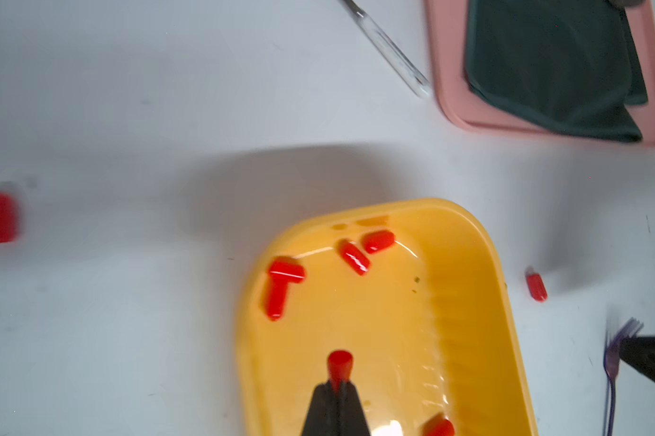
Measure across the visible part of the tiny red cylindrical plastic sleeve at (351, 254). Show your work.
Actual span ≈ 2.7 cm
Endpoints: (340, 243), (367, 270)
Span in the image = √((367 - 340)² + (270 - 243)²) = 38 px
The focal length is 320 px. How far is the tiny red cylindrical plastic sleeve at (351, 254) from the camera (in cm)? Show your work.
Distance from the camera = focal length × actual span / span in the image = 320 × 2.7 / 38 = 22.7 cm
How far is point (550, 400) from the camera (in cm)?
29.1
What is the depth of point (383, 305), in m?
0.24
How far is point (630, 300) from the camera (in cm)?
35.6
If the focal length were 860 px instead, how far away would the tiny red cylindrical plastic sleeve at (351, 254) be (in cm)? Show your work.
Distance from the camera = focal length × actual span / span in the image = 860 × 2.7 / 38 = 61.1 cm
